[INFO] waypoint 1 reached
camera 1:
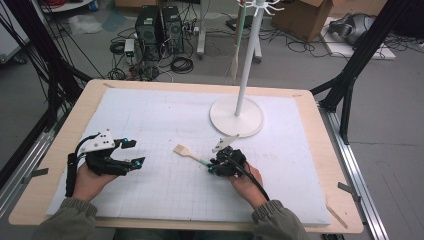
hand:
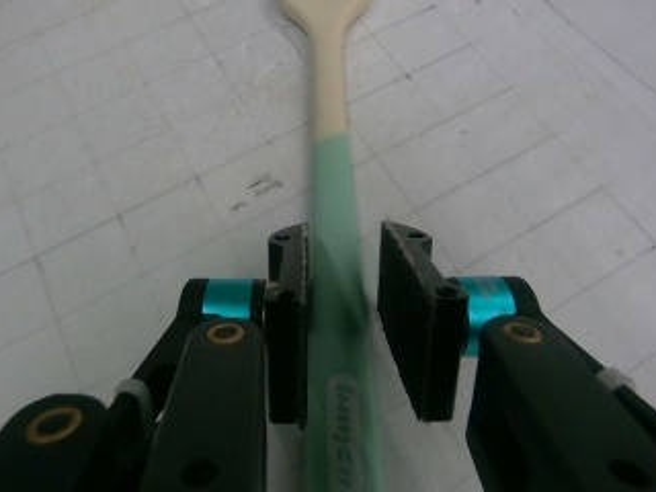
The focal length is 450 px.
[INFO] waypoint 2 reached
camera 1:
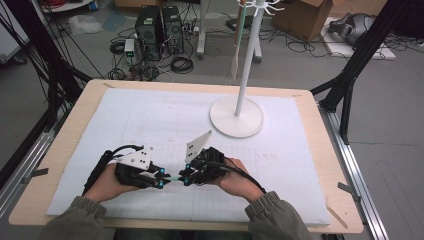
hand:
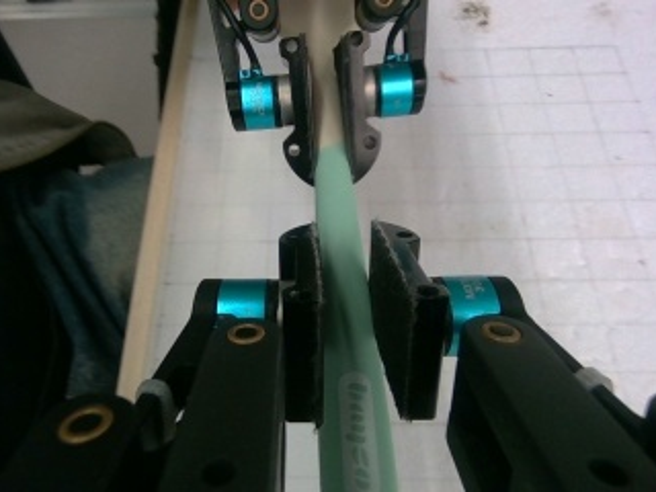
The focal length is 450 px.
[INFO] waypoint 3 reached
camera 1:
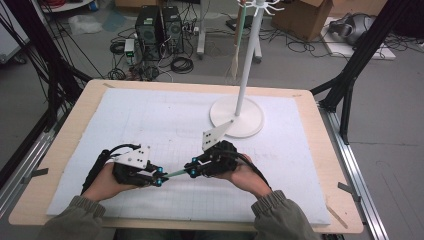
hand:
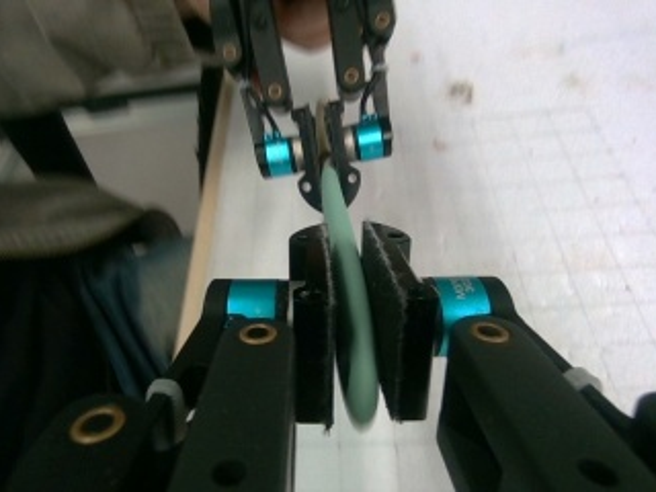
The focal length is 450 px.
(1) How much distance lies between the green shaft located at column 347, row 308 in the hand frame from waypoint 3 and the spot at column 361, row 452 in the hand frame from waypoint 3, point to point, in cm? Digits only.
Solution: 12.9
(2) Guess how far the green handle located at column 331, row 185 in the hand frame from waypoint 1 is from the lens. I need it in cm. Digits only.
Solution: 11.3
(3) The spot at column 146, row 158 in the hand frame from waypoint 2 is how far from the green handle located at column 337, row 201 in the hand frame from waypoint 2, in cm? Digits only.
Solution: 31.1
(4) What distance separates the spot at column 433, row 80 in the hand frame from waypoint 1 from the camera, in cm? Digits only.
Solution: 13.7
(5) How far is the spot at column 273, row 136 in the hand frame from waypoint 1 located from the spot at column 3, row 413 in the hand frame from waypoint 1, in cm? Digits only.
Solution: 9.9
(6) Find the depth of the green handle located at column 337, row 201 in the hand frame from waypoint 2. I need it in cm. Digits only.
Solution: 10.1
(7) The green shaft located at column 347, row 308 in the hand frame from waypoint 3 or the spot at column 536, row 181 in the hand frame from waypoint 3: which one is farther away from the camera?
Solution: spot at column 536, row 181 in the hand frame from waypoint 3
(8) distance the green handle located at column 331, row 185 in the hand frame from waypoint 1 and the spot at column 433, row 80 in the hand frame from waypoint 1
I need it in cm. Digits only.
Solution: 5.3
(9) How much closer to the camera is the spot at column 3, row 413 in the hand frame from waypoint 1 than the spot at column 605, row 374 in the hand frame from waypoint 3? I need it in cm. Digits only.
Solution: 10.1
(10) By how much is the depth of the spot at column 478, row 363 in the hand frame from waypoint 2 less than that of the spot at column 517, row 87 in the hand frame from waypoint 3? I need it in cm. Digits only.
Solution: 25.1
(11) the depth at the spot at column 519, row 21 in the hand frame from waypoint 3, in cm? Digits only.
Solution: 36.0
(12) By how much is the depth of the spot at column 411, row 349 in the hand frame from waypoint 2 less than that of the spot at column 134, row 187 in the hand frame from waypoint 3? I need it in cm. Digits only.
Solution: 117.2
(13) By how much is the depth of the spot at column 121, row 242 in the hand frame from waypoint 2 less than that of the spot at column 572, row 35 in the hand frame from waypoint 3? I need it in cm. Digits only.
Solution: 4.9
